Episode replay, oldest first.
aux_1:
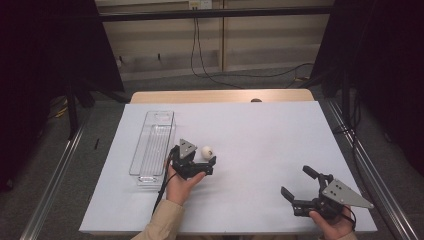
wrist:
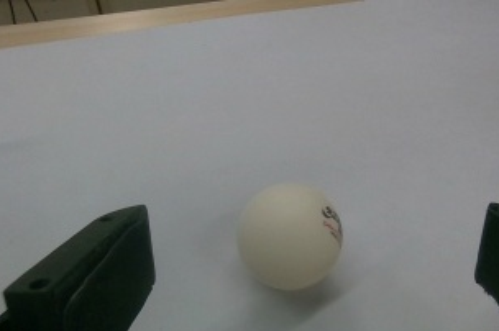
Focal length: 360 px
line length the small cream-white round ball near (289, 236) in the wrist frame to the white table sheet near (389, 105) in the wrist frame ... 0.165 m
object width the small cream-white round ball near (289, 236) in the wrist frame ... 0.037 m
